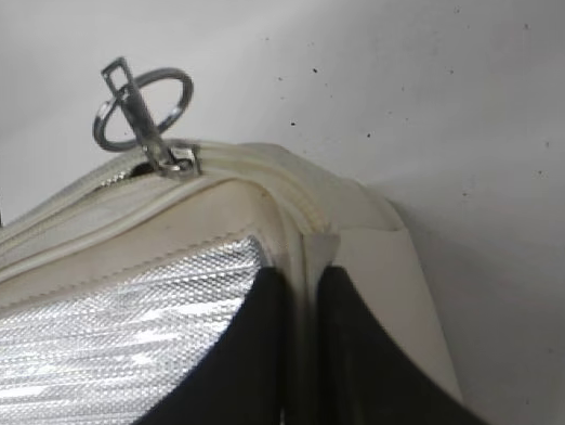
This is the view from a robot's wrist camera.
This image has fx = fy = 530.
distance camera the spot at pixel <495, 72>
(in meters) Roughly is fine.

It's 0.22 meters away.

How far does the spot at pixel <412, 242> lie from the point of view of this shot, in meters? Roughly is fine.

It's roughly 0.23 meters from the lens.

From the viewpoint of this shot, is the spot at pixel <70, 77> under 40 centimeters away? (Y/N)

Y

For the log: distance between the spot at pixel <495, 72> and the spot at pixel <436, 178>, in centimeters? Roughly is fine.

Just about 5 centimeters.

